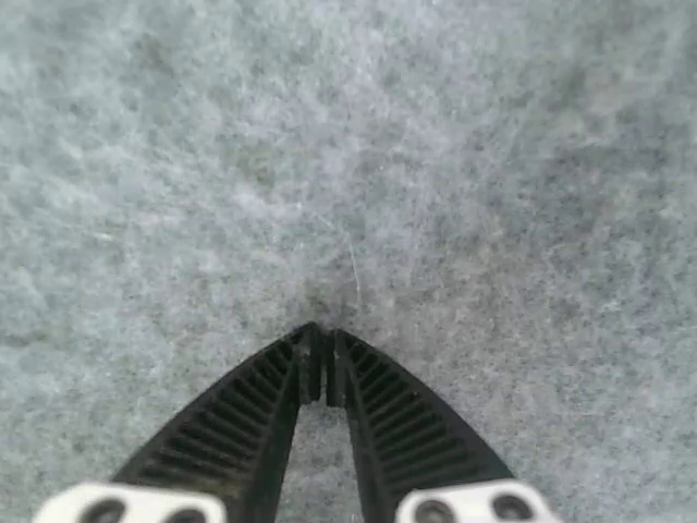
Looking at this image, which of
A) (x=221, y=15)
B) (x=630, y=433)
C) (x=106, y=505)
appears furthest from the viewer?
(x=630, y=433)

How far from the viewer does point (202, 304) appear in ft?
0.372

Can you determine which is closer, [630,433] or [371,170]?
[371,170]

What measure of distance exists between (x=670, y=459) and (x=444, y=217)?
98 mm

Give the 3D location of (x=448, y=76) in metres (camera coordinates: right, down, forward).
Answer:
(0.019, -0.040, 0.106)

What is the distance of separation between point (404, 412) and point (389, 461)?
12 mm

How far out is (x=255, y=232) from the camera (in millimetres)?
110

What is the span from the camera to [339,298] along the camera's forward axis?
0.380ft

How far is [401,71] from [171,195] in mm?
56

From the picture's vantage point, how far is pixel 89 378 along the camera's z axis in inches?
4.58

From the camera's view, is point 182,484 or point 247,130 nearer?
point 182,484

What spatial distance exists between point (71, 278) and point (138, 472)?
5.1cm

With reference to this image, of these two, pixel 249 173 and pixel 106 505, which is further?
pixel 249 173

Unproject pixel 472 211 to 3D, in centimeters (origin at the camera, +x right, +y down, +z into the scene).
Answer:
(2.6, -1.2, 11.3)

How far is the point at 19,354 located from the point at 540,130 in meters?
0.129

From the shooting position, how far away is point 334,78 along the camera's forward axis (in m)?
0.104

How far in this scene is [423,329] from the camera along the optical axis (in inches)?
4.72

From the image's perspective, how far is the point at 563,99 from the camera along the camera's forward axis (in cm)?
10.8

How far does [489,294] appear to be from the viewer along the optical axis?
0.119 meters

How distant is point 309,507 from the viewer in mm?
129

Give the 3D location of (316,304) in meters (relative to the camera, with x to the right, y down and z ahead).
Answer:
(-0.010, 0.010, 0.116)

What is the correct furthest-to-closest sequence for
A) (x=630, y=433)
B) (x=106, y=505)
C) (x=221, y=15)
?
(x=630, y=433) > (x=221, y=15) > (x=106, y=505)
